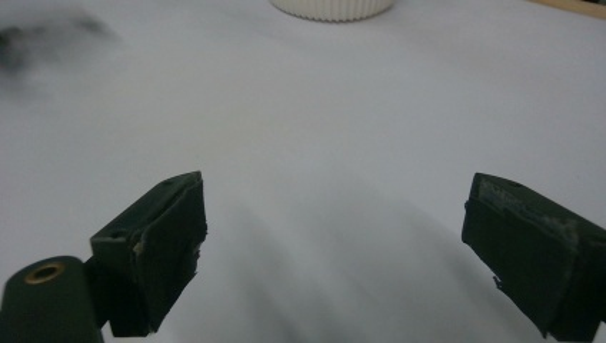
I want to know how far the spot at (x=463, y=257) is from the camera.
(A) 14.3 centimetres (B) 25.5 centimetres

A

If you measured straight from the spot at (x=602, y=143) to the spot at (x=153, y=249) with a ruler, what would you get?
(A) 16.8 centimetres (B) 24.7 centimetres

B

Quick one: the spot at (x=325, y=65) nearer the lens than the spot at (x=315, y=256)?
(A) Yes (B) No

B

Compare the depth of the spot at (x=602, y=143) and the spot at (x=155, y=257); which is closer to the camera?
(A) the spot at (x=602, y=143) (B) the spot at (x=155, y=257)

B

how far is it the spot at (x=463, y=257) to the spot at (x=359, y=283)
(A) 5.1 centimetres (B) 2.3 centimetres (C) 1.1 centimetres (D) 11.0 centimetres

A

